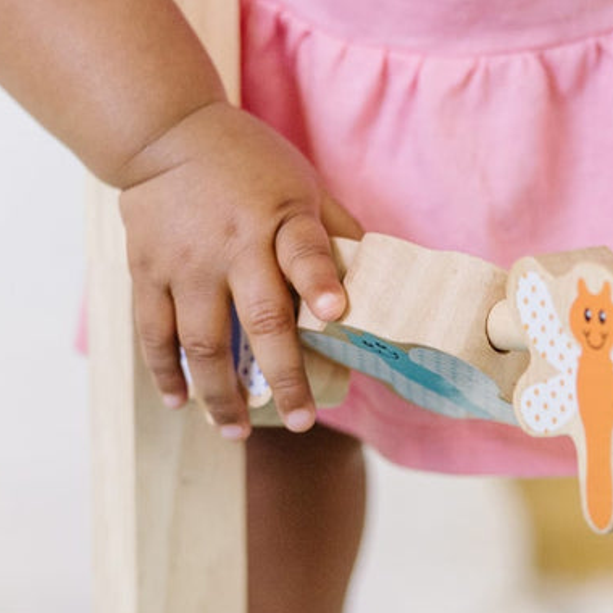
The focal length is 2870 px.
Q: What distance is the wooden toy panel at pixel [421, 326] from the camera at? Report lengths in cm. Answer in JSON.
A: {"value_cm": 81.7}
